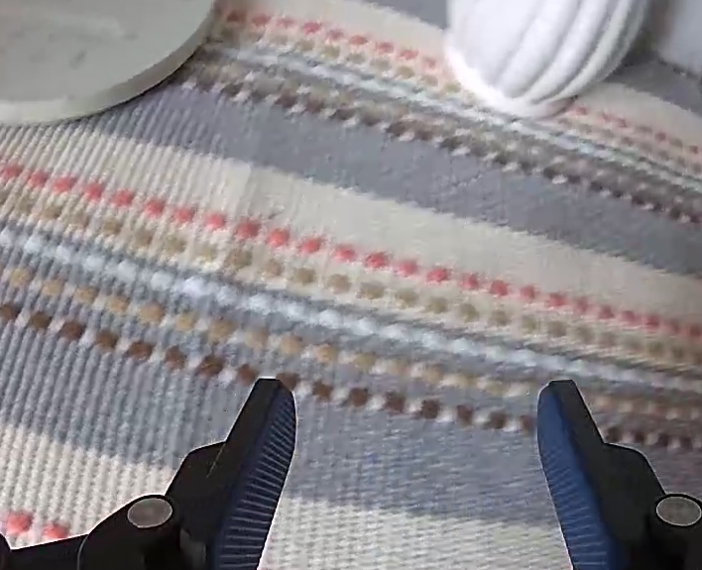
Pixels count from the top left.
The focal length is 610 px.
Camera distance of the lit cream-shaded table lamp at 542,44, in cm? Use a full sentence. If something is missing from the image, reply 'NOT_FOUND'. NOT_FOUND
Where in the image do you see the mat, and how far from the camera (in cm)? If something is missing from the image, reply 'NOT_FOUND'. 138,270, 21.3 centimetres
